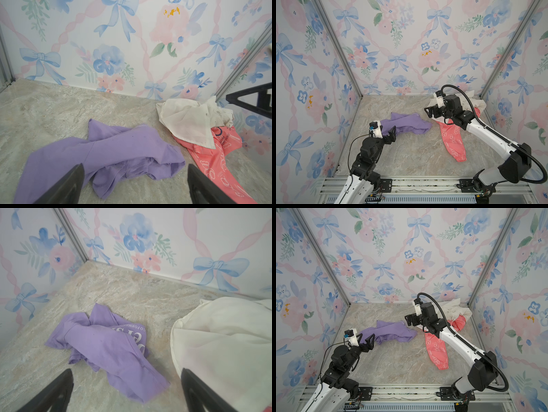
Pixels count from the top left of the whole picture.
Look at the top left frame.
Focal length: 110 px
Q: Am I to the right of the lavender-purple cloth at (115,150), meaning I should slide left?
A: Yes.
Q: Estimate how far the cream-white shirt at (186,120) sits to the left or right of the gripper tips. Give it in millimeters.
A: 213 mm right or so.
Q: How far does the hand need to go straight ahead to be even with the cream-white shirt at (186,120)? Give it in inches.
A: 12.8 in.
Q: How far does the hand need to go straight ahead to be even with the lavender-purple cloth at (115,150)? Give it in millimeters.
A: About 145 mm along the axis.
